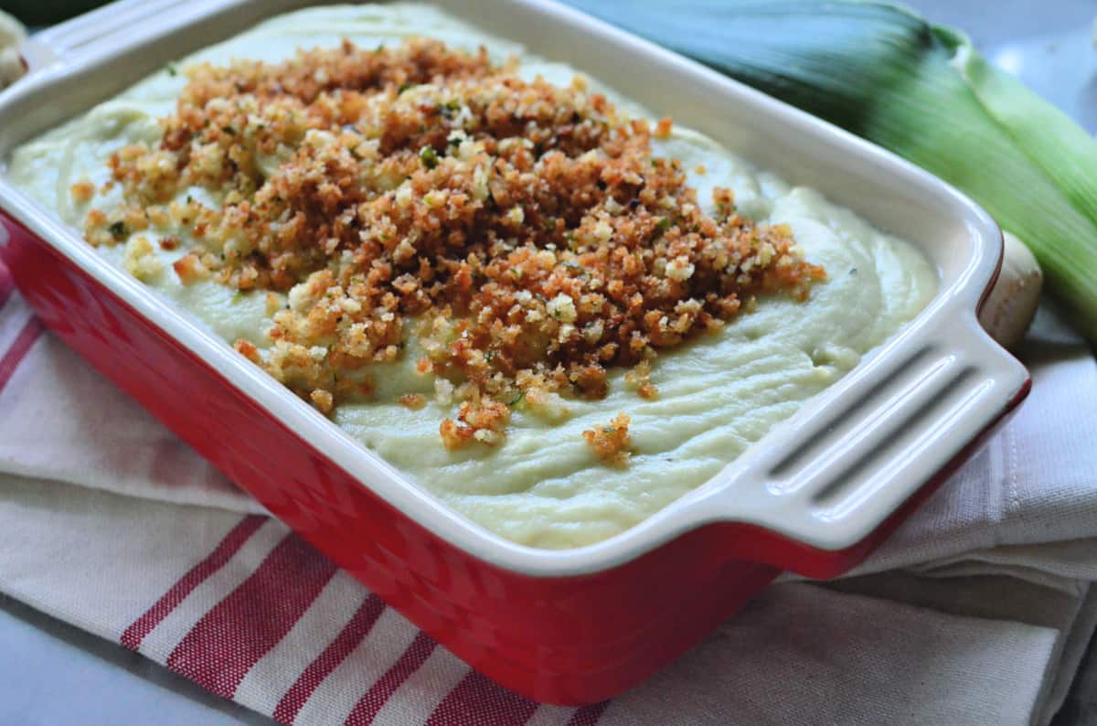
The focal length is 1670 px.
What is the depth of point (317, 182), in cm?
39.8
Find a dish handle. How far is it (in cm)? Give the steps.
Location: (871, 451)
Edges: (736, 546), (1003, 349)
Span in the image = √((1003 − 736)² + (546 − 349)²) = 332 px
True span ≈ 6.5 cm
Depth = focal length × true span ÷ span in the image = 1670 × 6.5 ÷ 332 = 32.7 cm
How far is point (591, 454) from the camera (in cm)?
34.4
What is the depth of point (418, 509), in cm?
31.8
